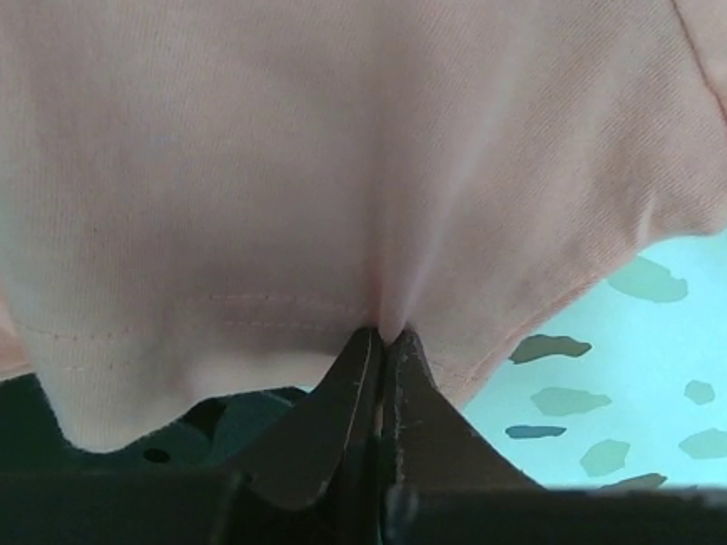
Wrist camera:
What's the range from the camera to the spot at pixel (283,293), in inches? 5.4 inches.
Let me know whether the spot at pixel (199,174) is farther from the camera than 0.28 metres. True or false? False.
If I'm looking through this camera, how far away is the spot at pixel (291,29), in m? 0.102 metres.
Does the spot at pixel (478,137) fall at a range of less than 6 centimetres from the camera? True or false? False.
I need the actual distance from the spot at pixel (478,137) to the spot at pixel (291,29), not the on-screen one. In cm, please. 3.8 centimetres.
